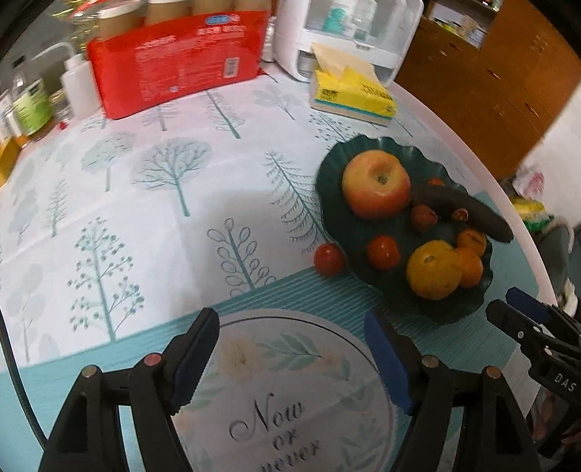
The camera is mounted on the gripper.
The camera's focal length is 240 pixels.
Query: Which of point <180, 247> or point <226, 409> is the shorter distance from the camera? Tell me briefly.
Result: That would be point <226, 409>.
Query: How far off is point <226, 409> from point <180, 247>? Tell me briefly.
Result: Best guess: 13.7 cm.
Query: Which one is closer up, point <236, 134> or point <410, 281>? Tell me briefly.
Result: That's point <410, 281>.
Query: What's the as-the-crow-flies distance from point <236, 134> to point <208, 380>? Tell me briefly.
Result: It comes to 26.8 cm.
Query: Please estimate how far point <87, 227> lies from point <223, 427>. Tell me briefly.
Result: Close to 22.5 cm.
